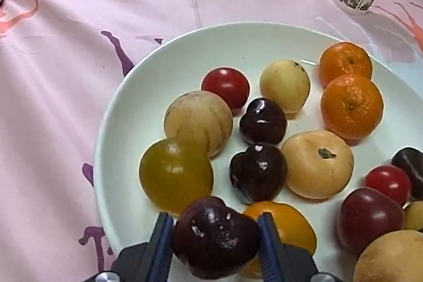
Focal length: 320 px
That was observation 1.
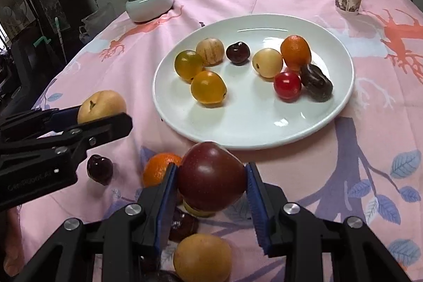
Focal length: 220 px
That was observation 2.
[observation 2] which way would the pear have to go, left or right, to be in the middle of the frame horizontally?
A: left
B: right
B: right

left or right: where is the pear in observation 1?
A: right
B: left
A: right

